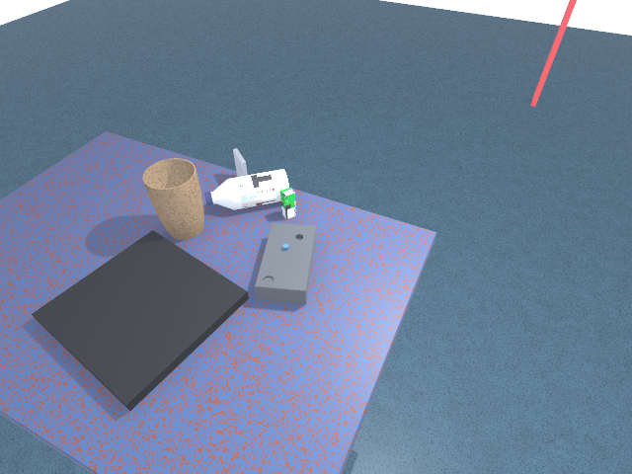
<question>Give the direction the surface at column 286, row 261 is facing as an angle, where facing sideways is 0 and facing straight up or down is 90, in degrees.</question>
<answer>Around 90°</answer>
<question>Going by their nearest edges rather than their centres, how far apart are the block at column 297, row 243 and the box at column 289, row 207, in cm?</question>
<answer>Around 5 centimetres</answer>
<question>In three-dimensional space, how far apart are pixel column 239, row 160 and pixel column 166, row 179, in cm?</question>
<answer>Around 16 centimetres</answer>
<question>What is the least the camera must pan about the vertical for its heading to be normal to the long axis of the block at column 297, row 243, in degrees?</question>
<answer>Around 83°</answer>
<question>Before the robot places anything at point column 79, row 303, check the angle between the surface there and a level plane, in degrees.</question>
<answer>Around 0°</answer>
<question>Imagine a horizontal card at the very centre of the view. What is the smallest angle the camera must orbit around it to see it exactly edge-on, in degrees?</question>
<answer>Around 45°</answer>
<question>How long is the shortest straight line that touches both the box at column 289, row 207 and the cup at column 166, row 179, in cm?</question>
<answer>Around 15 centimetres</answer>
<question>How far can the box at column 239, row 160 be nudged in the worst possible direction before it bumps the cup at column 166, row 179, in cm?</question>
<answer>Around 11 centimetres</answer>
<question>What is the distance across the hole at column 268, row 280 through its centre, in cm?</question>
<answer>Around 2 centimetres</answer>
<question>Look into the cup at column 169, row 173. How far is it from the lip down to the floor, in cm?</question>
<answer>Around 13 centimetres</answer>
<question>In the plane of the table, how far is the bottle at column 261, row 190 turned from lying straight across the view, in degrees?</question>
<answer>Around 16°</answer>
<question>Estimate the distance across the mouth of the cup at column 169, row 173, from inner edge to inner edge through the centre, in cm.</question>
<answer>Around 9 centimetres</answer>
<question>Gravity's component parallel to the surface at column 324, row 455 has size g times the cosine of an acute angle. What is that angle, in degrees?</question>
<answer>Around 90°</answer>
